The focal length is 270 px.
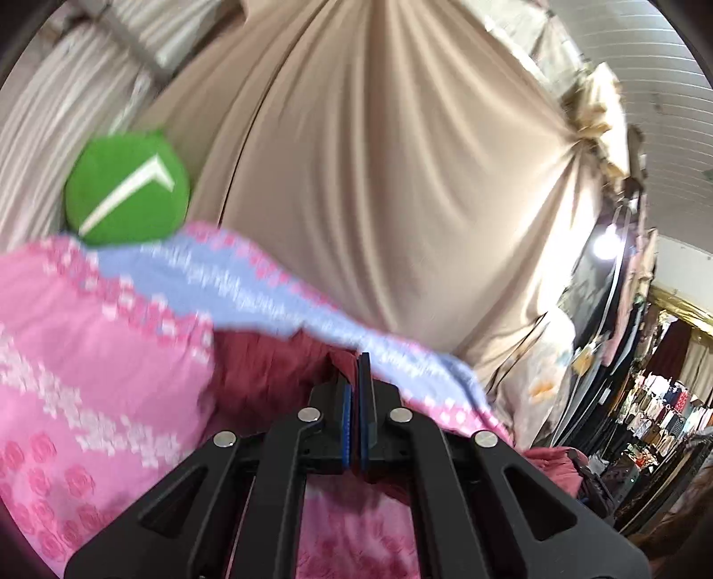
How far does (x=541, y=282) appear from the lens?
97.6cm

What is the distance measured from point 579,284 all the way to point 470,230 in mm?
927

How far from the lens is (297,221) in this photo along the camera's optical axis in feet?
2.405

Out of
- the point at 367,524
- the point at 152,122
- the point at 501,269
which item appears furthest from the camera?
the point at 501,269

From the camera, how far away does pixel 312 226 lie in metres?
0.743

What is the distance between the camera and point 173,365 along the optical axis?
383 millimetres

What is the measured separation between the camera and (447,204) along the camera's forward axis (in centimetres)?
74.7

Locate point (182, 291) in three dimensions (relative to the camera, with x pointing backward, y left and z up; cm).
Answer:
(-54.9, 40.4, -0.1)

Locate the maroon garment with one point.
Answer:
[268, 379]

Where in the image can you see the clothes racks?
[660, 414]

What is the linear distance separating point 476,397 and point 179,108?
1350 millimetres

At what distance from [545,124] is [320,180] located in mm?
823

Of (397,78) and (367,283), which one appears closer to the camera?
(397,78)

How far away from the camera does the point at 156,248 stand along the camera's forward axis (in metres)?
0.544

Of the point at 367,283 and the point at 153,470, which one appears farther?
the point at 367,283

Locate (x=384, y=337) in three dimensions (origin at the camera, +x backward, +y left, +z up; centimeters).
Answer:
(-97.4, -10.5, -16.7)

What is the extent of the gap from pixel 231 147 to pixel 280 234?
0.288 meters

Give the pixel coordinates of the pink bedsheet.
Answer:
(103, 339)

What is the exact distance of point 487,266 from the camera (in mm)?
911

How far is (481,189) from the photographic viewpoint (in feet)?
2.436
